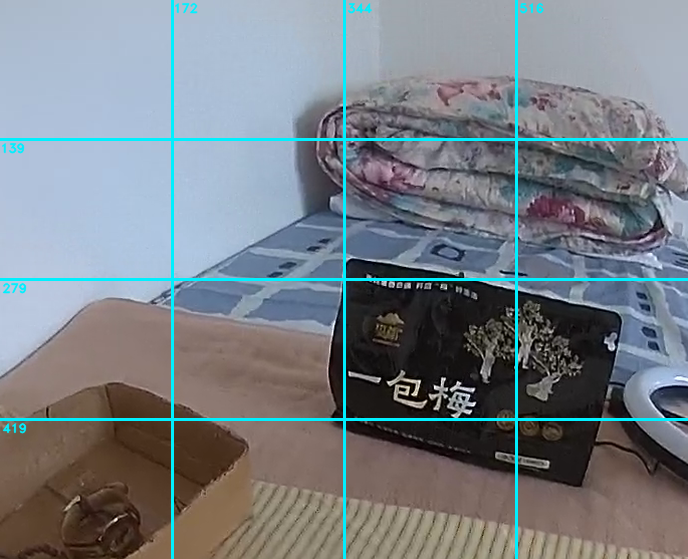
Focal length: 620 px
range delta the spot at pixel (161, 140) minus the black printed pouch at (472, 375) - 39 cm.
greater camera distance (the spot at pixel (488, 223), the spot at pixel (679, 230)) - The spot at pixel (679, 230).
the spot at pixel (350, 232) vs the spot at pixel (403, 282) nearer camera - The spot at pixel (403, 282).
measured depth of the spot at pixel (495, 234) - 124 cm.
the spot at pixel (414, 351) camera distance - 51 cm.
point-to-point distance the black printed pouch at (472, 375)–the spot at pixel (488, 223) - 79 cm.
